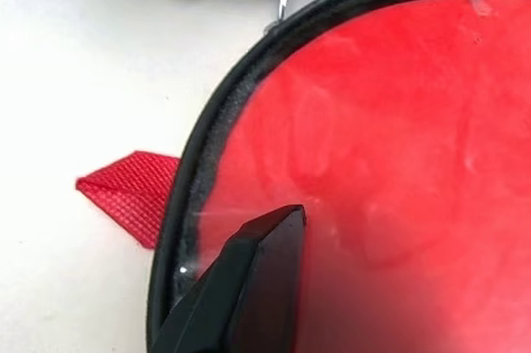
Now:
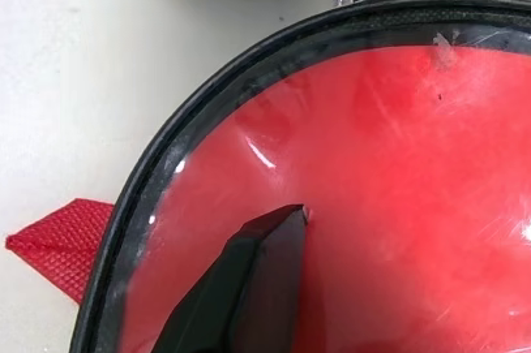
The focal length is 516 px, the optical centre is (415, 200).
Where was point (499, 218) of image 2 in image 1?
out of view
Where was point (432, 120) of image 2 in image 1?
out of view
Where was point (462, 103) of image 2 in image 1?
out of view
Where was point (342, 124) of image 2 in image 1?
out of view
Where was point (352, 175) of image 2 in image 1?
out of view
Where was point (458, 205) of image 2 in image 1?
out of view
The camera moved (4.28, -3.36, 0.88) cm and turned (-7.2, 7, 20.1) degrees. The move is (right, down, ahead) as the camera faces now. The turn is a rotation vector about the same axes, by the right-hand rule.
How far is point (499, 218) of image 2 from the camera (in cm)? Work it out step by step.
Same point in image 1: out of view, so can't triangulate
Depth by eye ≈ 12.6 cm
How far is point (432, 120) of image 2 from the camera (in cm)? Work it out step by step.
Same point in image 1: out of view, so can't triangulate
Depth by eye ≈ 13.2 cm
